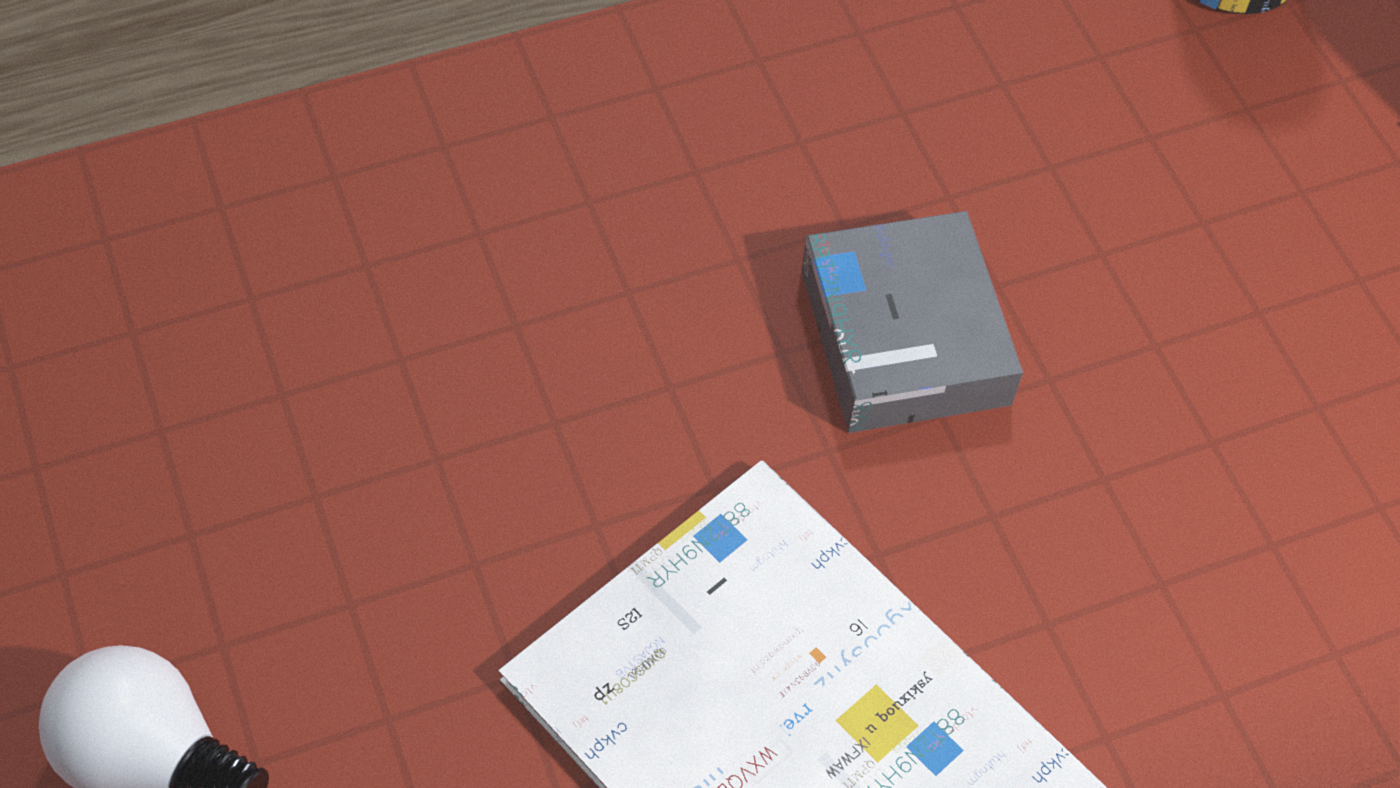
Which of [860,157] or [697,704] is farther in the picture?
[860,157]

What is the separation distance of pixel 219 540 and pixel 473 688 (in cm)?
12.1

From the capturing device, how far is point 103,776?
2.349 feet

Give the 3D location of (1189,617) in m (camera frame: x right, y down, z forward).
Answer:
(0.195, 0.089, 0.808)

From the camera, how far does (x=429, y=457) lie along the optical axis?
2.729 ft

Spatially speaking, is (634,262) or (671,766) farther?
(634,262)

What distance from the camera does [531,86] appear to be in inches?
36.79

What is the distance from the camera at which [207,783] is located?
0.716 metres

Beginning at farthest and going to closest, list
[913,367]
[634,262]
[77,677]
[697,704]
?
[634,262] → [913,367] → [697,704] → [77,677]

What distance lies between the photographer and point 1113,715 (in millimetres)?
785

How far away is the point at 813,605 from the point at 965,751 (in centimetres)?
8.1

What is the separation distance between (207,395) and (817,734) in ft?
0.953

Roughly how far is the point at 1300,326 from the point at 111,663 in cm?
51.3

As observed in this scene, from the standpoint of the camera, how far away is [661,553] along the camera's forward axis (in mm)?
802

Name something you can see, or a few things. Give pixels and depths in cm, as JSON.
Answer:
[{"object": "box", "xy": [909, 321], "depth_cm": 84.2}]

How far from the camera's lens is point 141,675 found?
2.373 feet

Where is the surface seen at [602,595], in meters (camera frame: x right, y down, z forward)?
(-0.038, 0.079, 0.792)

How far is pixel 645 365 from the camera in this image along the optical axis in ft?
2.817
